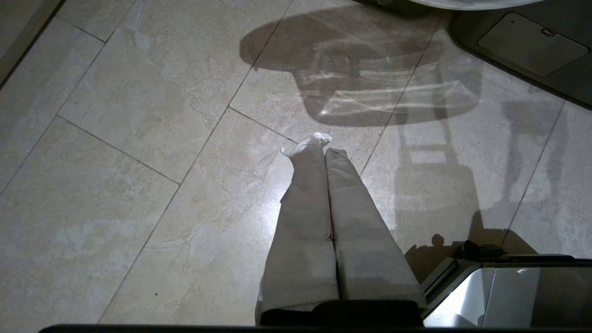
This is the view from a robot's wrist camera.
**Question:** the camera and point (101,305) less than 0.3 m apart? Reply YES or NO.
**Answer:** NO.

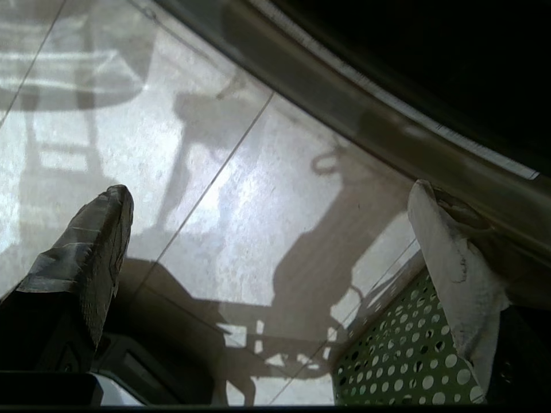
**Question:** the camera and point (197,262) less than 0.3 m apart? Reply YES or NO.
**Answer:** NO.

